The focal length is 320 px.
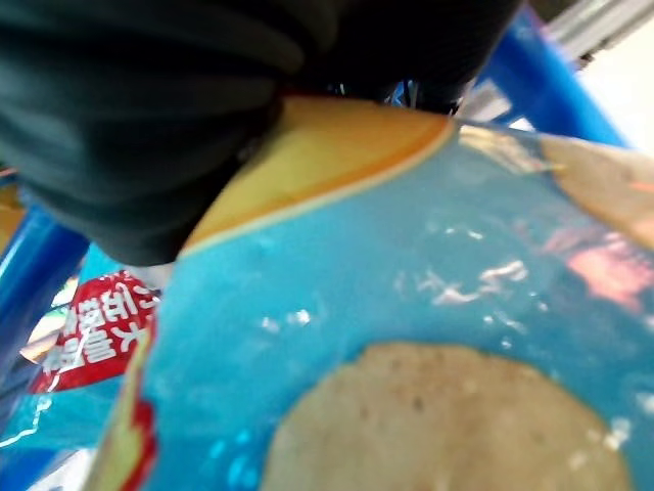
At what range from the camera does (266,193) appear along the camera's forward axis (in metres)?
0.07

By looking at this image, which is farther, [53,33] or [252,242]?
[252,242]

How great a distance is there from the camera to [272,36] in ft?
0.17

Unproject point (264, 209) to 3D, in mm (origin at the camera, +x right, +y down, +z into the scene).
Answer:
(-9, -10, 64)

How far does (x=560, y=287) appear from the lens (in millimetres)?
48

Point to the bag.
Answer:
[410,306]

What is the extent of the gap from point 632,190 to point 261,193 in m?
0.07

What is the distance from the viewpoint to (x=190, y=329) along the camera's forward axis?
0.06m

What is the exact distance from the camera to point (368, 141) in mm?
61

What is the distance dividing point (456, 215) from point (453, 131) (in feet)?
0.07

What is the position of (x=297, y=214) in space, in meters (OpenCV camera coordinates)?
(-0.003, -0.009, 0.062)

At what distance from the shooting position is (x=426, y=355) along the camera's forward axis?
1.97 inches

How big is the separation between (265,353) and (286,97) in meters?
0.05

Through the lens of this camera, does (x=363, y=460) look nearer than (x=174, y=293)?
Yes

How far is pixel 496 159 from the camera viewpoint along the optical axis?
0.06 meters

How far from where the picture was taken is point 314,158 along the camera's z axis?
6.3cm
